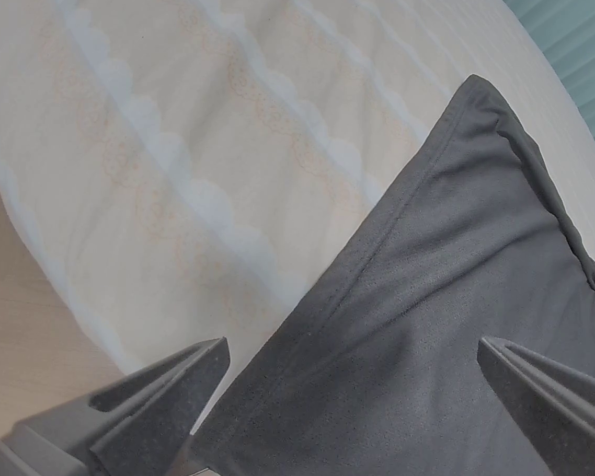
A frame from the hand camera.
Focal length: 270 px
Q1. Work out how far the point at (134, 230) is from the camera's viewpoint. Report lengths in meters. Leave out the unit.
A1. 0.109

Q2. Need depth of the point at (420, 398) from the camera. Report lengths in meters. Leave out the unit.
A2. 0.131

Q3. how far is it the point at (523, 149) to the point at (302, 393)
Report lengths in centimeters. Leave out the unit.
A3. 31.4

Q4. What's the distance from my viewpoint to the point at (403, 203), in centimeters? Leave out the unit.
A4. 15.8

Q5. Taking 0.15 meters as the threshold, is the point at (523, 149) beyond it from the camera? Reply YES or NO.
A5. YES.

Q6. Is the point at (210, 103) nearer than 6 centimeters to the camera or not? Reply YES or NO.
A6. NO.

